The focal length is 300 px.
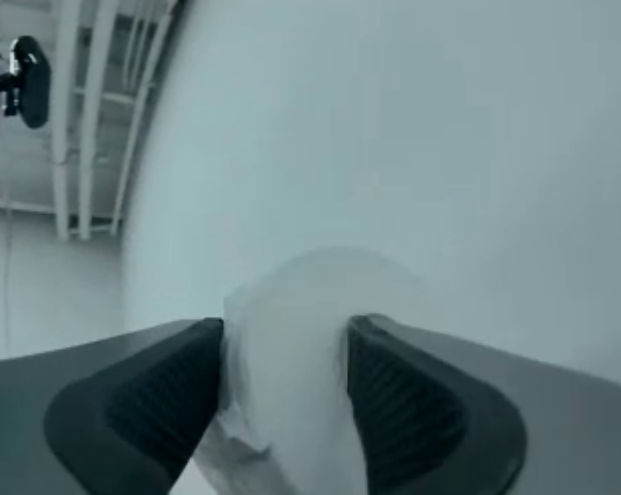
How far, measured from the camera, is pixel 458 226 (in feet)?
0.634

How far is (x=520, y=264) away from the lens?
0.538 feet

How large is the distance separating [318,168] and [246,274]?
206mm

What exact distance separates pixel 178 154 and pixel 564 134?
85.3 cm

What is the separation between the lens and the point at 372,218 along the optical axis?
0.251 m

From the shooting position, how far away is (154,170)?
1083mm

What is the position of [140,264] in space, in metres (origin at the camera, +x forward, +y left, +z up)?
(1.273, 0.761, -0.105)

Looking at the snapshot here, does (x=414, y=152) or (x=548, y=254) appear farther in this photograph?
(x=414, y=152)

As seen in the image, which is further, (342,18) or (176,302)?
(176,302)

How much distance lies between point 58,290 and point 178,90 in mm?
1804

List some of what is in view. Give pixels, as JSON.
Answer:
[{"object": "roll", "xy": [294, 400]}]

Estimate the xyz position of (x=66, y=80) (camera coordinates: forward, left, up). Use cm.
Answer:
(95.1, 109.0, 68.2)

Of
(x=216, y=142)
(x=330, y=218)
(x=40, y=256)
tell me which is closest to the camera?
(x=330, y=218)

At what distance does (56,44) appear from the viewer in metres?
0.801

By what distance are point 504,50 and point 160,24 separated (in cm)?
129.2

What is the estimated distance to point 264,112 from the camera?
389mm

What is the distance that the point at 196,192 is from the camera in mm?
628

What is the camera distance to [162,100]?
1070 mm
